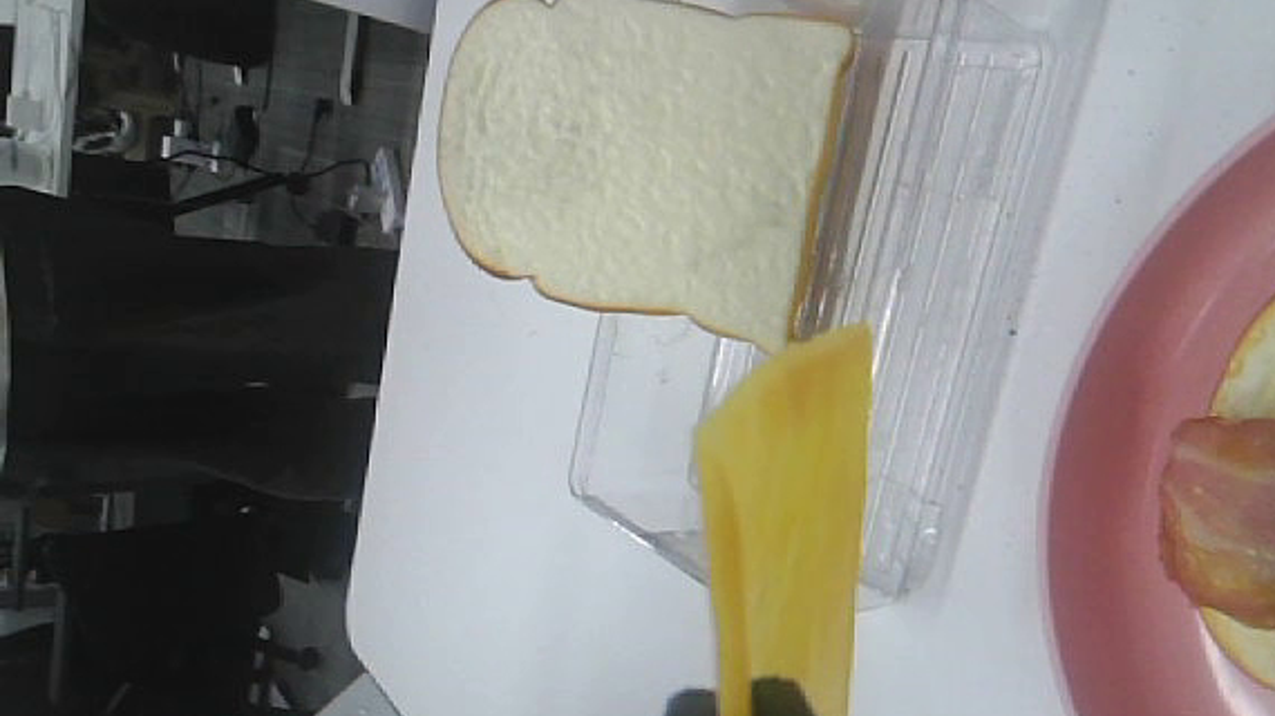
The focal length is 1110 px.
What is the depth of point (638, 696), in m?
0.462
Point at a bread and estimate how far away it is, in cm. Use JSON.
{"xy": [634, 146], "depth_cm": 36.5}
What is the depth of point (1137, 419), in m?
0.268
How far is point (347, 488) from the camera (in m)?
1.393
